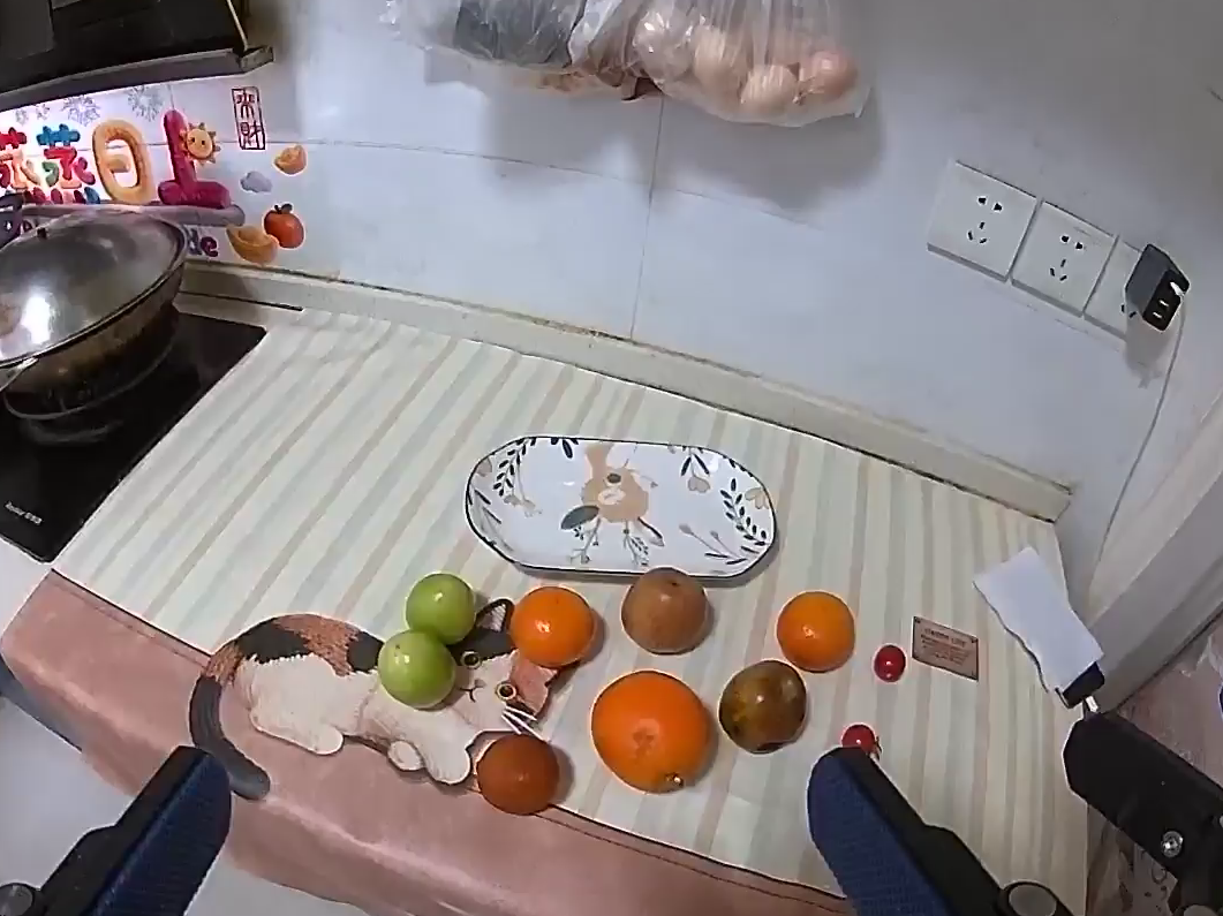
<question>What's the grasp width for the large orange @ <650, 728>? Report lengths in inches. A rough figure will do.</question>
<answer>3 inches</answer>
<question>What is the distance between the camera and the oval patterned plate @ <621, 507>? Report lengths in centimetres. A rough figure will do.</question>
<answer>64 centimetres</answer>
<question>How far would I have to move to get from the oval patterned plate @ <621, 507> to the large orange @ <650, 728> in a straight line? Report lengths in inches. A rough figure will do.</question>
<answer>10 inches</answer>
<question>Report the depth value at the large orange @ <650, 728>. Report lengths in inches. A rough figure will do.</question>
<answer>17 inches</answer>
